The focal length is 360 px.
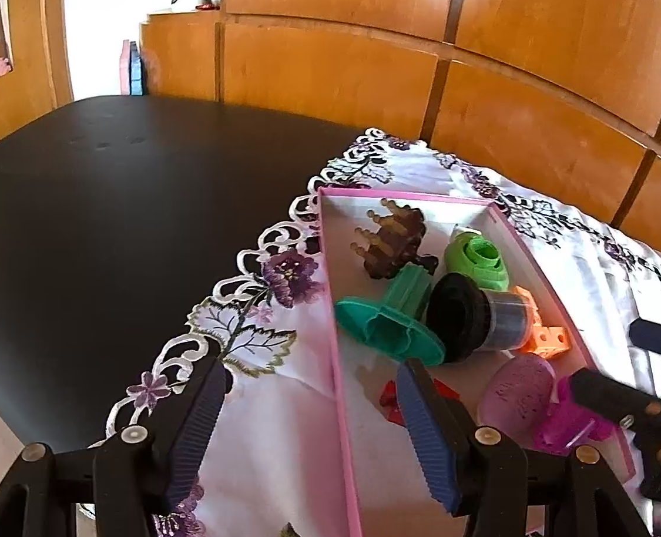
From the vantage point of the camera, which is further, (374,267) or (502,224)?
(502,224)

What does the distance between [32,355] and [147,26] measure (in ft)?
2.571

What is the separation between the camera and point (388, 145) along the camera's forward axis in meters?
0.496

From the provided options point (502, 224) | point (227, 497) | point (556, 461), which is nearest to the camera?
point (556, 461)

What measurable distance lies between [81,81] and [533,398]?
2.032m

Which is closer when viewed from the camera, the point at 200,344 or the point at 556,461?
the point at 556,461

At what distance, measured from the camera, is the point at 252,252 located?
30.3 centimetres

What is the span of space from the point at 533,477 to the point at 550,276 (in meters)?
0.321

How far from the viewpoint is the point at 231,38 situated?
0.535 metres

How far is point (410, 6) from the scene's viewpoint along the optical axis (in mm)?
423

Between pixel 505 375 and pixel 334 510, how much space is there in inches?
5.18

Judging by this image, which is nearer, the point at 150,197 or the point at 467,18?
the point at 150,197

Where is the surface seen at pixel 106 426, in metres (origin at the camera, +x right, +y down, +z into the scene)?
(-0.134, 0.096, 0.172)

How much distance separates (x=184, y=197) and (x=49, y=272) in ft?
0.537

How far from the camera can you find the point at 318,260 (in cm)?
30.5

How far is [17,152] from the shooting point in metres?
0.430

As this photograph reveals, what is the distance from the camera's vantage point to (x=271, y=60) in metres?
0.545

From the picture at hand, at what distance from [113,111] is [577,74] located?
81.2 centimetres

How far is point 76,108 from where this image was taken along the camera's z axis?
0.582 metres

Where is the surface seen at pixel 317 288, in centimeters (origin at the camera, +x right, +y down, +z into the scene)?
(-1.0, 1.5, 28.1)

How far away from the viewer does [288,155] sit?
1.473ft

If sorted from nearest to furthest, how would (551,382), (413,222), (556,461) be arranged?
(556,461) < (551,382) < (413,222)

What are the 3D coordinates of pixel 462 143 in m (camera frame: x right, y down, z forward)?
(0.217, -0.203, 0.536)
